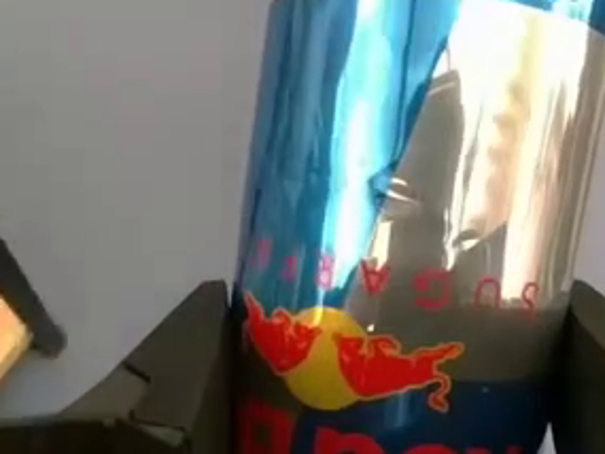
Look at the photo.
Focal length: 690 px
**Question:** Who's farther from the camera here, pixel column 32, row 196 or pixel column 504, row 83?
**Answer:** Pixel column 32, row 196

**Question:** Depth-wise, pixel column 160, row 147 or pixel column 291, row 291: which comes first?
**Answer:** Pixel column 291, row 291

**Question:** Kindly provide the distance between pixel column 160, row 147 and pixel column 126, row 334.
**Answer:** 10.2 cm

